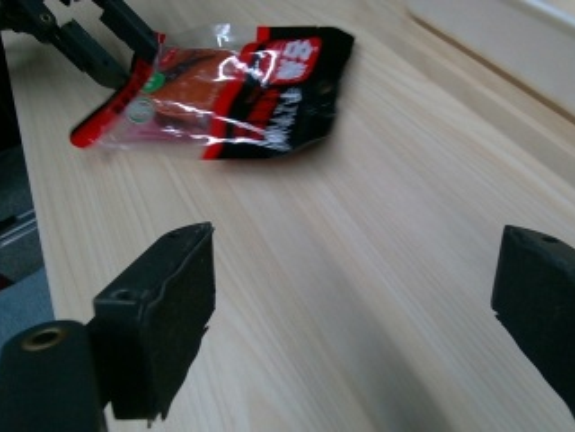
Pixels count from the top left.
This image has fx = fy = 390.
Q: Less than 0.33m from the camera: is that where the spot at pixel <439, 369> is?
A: yes
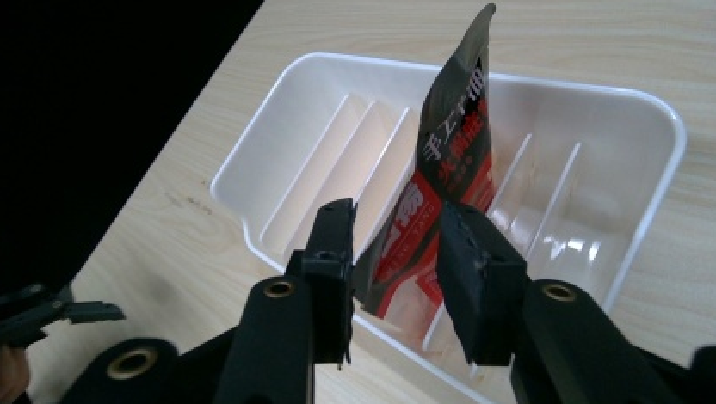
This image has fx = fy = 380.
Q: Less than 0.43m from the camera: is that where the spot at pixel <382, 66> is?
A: yes
